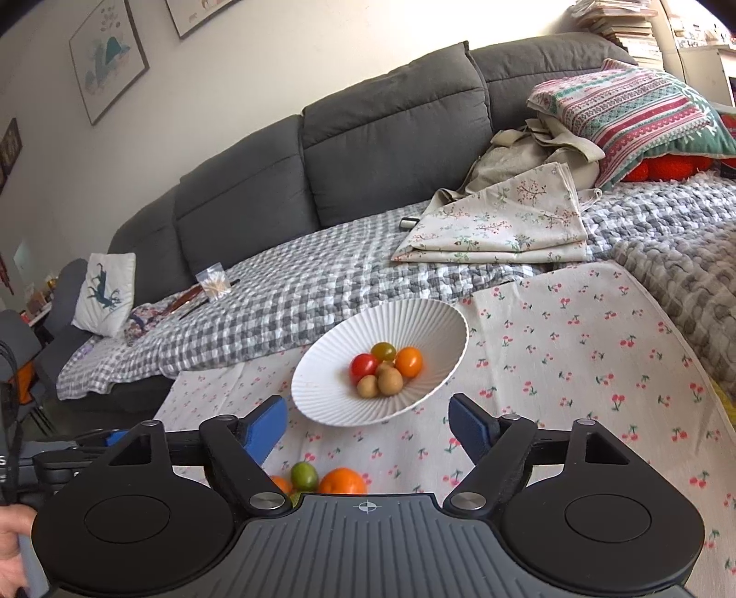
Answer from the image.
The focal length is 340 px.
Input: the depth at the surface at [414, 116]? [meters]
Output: 0.831 m
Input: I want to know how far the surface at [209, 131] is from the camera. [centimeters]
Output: 116.5 cm
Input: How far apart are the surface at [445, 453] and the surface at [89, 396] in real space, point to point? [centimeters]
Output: 114.7 cm
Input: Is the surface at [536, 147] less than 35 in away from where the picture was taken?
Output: yep
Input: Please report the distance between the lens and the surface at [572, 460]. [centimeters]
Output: 6.4 cm
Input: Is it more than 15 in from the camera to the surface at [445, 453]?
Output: nope
